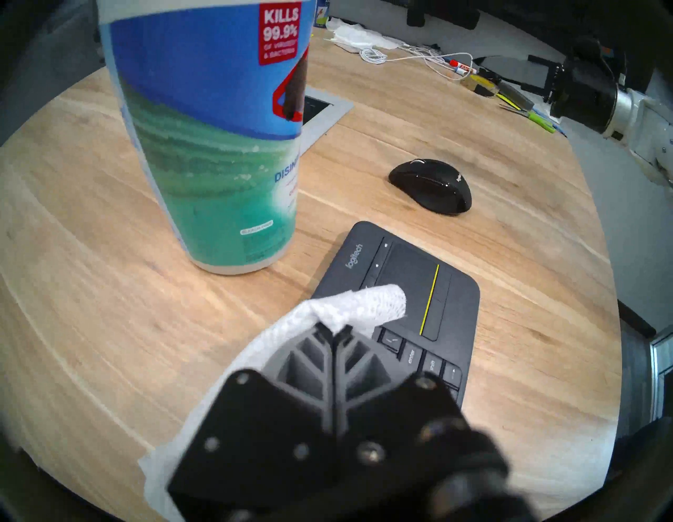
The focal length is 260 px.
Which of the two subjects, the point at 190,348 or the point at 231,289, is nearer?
the point at 190,348

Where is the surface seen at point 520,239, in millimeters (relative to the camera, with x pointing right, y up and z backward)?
(241, 26, -309)

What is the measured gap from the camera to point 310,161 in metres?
0.321

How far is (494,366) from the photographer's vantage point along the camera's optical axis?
0.209 meters

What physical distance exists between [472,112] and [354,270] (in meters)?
0.546

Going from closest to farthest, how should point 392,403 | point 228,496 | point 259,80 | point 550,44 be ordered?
point 228,496
point 392,403
point 259,80
point 550,44

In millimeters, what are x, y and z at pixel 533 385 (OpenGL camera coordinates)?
(182, -115, -203)

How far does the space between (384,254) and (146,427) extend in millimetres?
227

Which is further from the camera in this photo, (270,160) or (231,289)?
(231,289)

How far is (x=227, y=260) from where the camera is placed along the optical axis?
194 millimetres

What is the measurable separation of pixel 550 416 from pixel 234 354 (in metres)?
0.279

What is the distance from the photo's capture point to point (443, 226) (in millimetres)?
296

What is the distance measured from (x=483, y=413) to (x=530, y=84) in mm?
319

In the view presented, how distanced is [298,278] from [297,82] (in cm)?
15.0

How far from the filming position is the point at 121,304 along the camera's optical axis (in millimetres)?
185

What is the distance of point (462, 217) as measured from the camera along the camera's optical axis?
31.0 centimetres

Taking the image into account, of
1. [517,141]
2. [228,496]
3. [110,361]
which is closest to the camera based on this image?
[228,496]

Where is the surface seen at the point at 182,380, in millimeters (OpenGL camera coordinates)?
(-107, -85, -166)

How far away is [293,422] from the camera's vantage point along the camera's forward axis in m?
0.061

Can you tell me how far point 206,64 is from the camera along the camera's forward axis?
86 mm

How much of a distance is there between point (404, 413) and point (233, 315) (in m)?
0.167

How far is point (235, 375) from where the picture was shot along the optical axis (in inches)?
3.04
